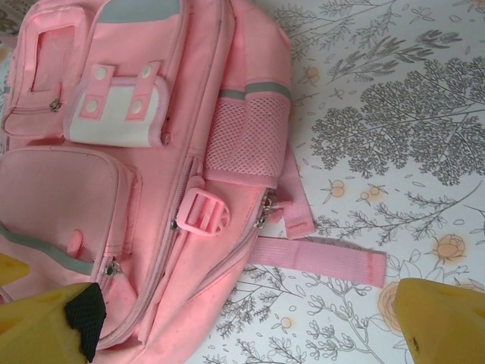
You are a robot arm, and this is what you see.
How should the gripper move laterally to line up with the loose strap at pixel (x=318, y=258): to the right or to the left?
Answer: right
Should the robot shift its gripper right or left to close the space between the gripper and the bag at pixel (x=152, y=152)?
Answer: left
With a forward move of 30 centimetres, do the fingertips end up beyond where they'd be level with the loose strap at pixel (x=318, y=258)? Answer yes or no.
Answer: yes
